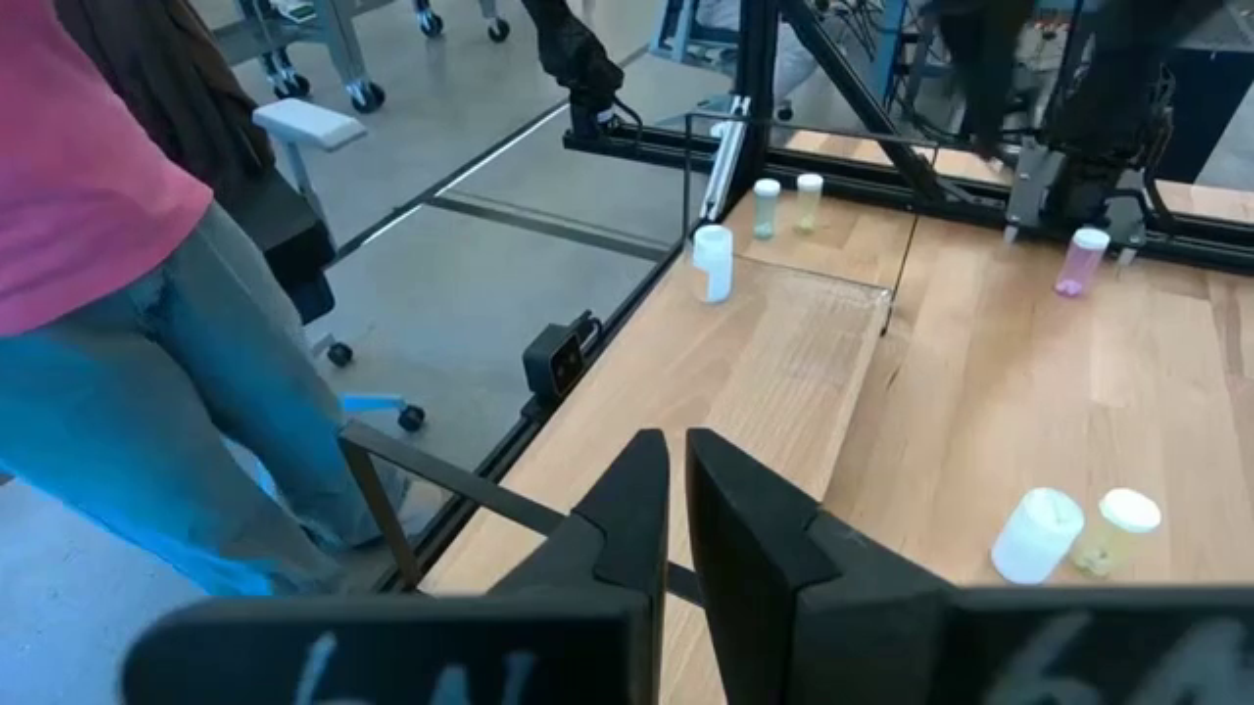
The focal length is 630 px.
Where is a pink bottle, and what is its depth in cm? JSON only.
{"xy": [1090, 241], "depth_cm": 57.7}
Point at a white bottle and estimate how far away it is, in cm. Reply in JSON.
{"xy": [712, 241], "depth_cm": 52.8}
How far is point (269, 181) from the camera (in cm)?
138.0
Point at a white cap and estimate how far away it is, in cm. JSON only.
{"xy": [1129, 510], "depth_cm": 36.4}
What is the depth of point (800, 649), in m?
0.061
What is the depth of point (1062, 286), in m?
0.614
